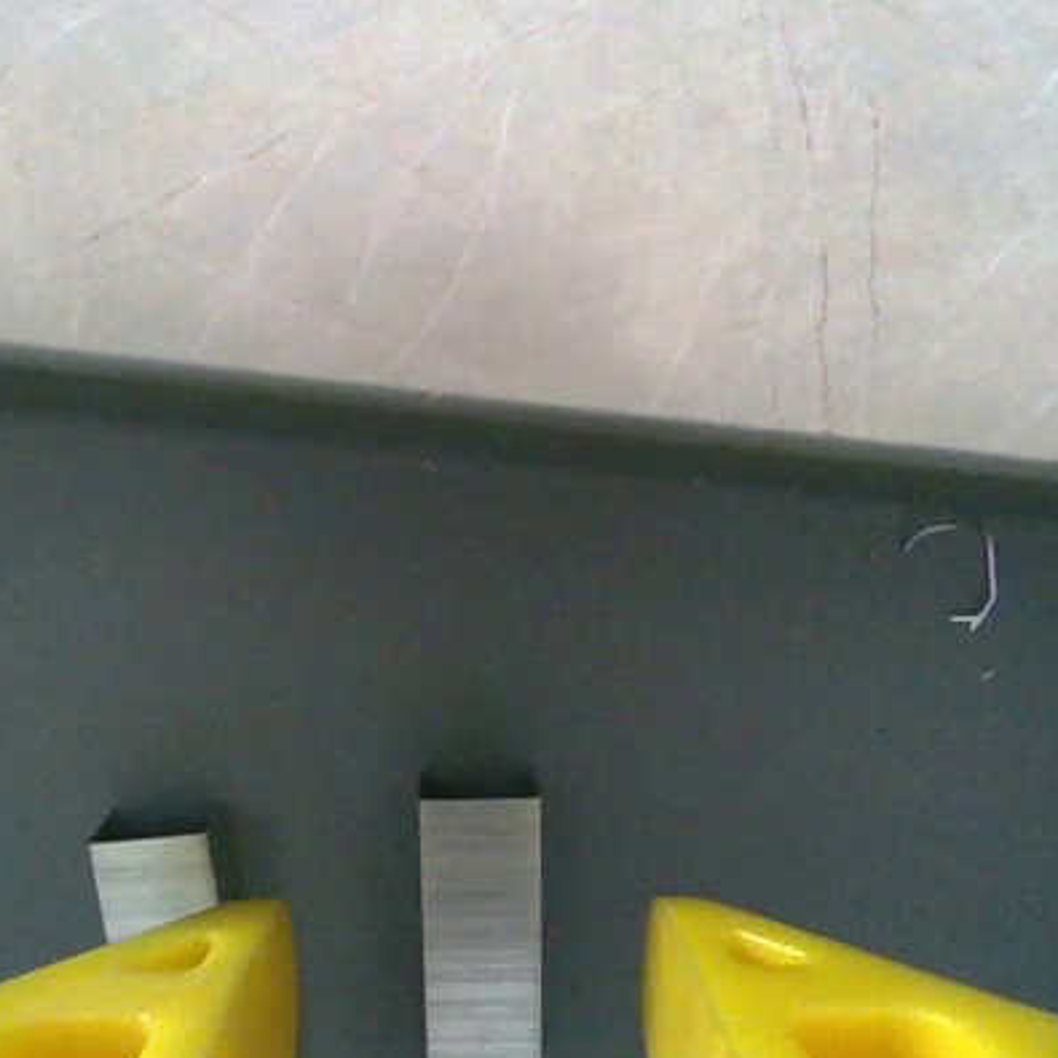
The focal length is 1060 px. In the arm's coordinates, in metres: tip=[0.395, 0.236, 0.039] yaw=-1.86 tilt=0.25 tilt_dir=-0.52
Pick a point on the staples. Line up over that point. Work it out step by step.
Staples: at (483, 944)
Where the gripper would land: (458, 876)
Offset right in the picture ~ 0.003 m
Offset up in the picture ~ -0.007 m
Picture right, in the arm's axes = (cos(yaw), sin(yaw)) = (cos(-1.86), sin(-1.86)) = (-0.285, -0.958)
Picture up, in the arm's axes = (-sin(yaw), cos(yaw)) = (0.958, -0.285)
Move = offset right * picture right + offset up * picture up = 0.003 * (-0.285, -0.958) + (-0.007) * (0.958, -0.285) = (-0.008, -0.001) m
Goal = tip + move = (0.395, 0.236) + (-0.008, -0.001) = (0.387, 0.235) m
Distance to move = sqrt((-0.008)**2 + (-0.001)**2) = 0.008 m
Lined up before moving (within 0.02 m)? 0.008 < 0.02, so yes
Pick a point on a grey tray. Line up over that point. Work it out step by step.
Grey tray: at (812, 668)
Where the gripper would land: (458, 876)
Offset right in the picture ~ 0.038 m
Offset up in the picture ~ 0.019 m
Picture right, in the arm's axes = (cos(yaw), sin(yaw)) = (cos(-1.86), sin(-1.86)) = (-0.285, -0.958)
Picture up, in the arm's axes = (-sin(yaw), cos(yaw)) = (0.958, -0.285)
Move = offset right * picture right + offset up * picture up = 0.038 * (-0.285, -0.958) + 0.019 * (0.958, -0.285) = (0.007, -0.042) m
Goal = tip + move = (0.395, 0.236) + (0.007, -0.042) = (0.402, 0.194) m
Distance to move = sqrt(0.007**2 + (-0.042)**2) = 0.043 m
Lined up before moving (within 0.02 m)? 0.043 >= 0.02, so no
